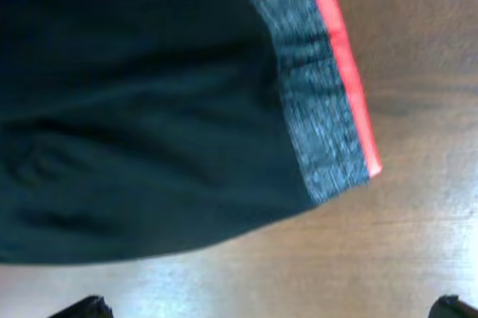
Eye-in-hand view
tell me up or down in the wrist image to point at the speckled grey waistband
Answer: up
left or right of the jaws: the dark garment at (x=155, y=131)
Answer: left
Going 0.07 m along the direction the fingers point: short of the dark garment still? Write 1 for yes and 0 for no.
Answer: 1
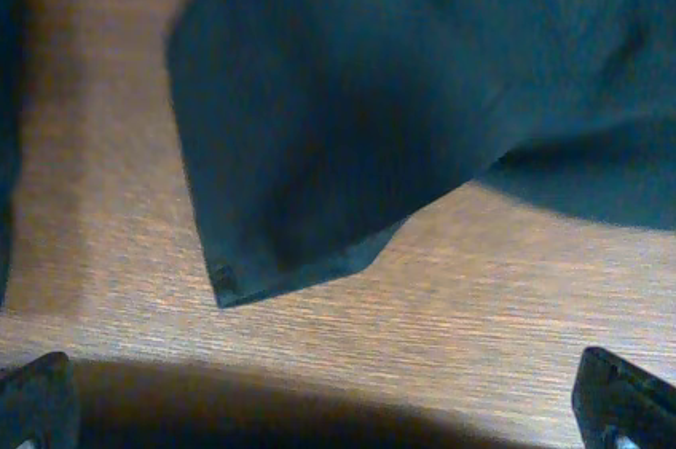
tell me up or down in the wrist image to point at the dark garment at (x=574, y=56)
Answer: up
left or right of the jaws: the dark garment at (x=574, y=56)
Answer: right
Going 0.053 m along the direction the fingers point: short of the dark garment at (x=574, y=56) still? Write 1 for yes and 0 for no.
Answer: 1
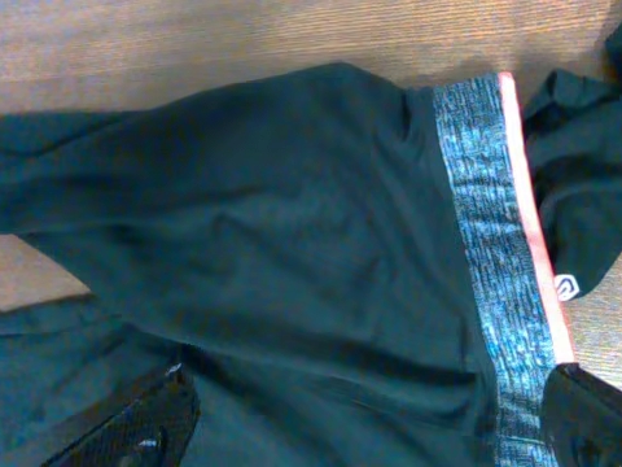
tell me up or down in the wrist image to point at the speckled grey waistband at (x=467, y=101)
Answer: up
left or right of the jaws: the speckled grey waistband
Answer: right
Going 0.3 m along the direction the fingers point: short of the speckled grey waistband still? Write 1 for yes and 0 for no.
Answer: 0
